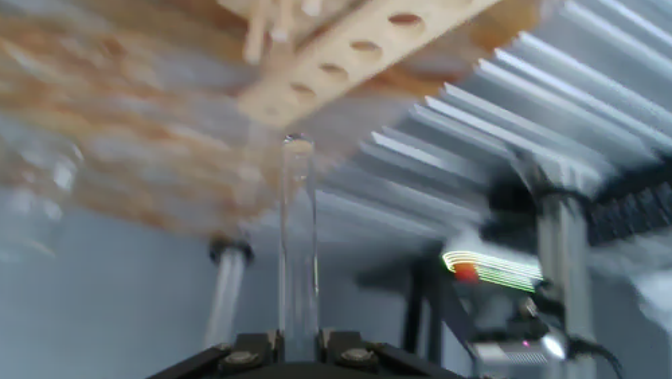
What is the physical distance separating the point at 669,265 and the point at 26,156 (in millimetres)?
786

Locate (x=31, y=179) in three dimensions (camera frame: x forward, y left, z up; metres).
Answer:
(0.590, 0.301, 0.010)

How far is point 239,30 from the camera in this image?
0.440 metres

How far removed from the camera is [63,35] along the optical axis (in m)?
0.465

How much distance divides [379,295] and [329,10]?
78.6cm

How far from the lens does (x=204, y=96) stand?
0.529 metres

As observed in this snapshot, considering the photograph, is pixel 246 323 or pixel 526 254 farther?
pixel 246 323

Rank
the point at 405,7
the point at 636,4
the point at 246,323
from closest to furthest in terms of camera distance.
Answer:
the point at 405,7 → the point at 636,4 → the point at 246,323

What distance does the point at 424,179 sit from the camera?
64.7 cm

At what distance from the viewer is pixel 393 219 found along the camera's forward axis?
0.762 meters

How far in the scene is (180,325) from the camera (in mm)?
1009

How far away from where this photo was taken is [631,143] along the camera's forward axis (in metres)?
0.540

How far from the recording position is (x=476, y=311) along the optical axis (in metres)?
1.023

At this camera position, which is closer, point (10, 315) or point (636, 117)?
point (636, 117)

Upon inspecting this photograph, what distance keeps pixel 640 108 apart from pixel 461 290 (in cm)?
47.7

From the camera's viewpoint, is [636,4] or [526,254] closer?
[636,4]

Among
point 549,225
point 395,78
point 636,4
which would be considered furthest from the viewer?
point 549,225

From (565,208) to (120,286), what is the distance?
692 mm

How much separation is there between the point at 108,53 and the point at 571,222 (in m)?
0.431

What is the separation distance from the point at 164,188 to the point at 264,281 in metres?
0.382

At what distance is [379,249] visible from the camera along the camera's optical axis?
873 mm

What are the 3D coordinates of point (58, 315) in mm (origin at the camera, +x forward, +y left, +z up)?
(899, 415, -188)

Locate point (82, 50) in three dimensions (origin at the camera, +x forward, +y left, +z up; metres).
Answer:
(0.482, 0.205, 0.112)
